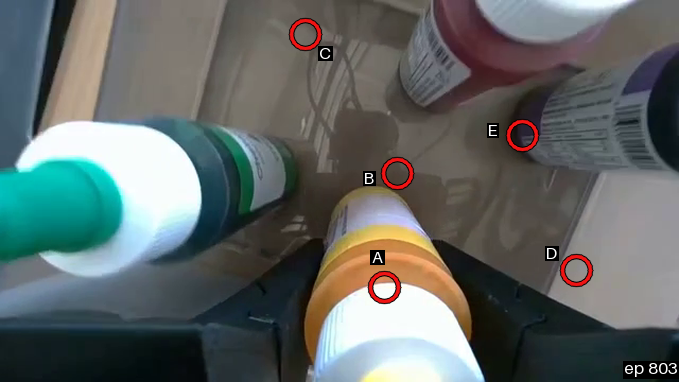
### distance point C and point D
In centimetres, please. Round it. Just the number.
16

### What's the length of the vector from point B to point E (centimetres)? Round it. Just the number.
5

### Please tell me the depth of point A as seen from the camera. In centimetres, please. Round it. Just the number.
7

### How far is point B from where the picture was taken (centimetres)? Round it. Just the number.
15

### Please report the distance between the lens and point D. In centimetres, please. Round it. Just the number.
15

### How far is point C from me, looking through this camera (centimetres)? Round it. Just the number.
15

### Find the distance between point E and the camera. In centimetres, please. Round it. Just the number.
14

